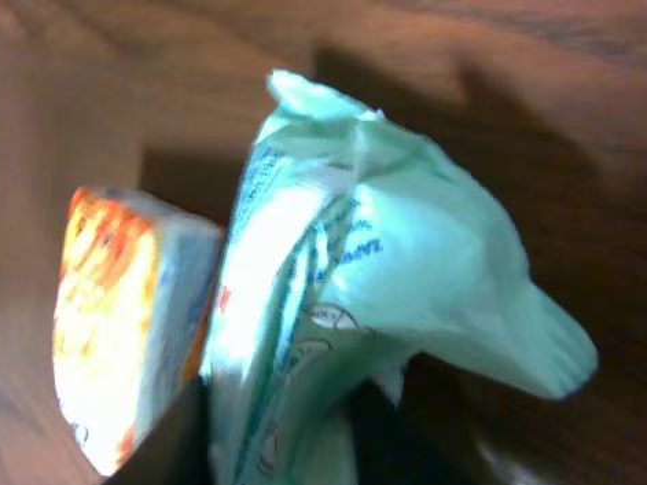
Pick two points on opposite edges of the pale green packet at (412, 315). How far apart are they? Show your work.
Physical size ≈ 6.8 cm
Edge pixels: (221, 275), (595, 355)
Apparent size = √((595 − 221)² + (355 − 275)²) = 382 px
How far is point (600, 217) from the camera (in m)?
0.078
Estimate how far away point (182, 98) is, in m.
0.145
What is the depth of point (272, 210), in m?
0.076
